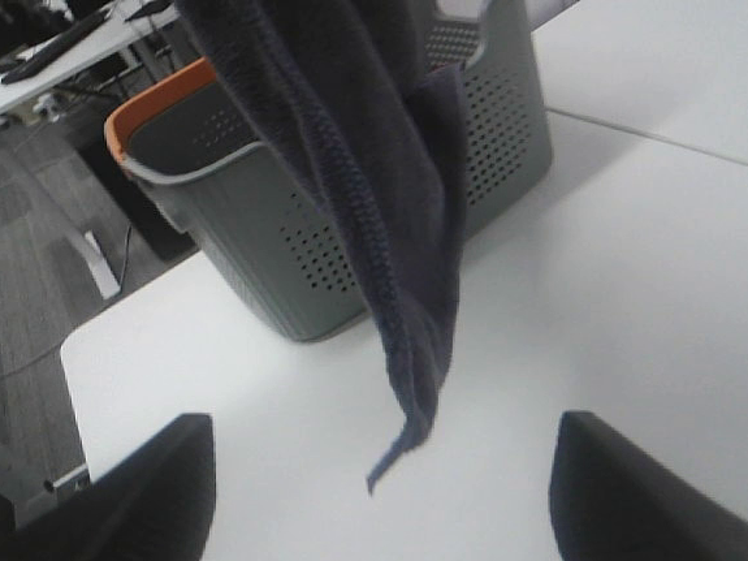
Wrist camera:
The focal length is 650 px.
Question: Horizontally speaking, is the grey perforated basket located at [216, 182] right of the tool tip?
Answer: no

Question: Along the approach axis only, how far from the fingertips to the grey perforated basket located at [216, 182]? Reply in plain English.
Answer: Along the tool axis, the grey perforated basket located at [216, 182] sits beyond the tool tip by 0.344 m.

